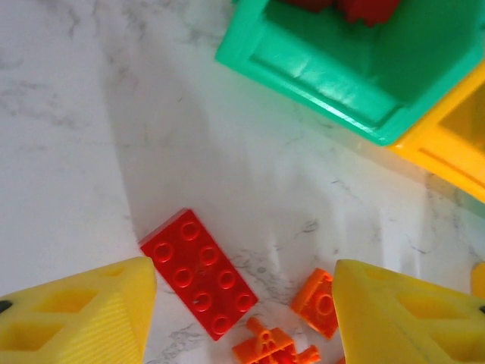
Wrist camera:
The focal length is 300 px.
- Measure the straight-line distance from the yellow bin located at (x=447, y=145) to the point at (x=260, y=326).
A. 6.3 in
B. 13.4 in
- A
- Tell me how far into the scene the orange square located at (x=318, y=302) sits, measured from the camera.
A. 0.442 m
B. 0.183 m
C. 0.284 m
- B
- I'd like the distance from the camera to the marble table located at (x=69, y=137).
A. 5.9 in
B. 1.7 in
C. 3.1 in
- A
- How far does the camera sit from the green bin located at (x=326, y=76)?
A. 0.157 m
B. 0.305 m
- A
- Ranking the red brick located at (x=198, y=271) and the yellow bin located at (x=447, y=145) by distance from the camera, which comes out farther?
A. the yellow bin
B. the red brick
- A
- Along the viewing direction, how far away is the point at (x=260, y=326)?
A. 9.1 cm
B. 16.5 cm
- B
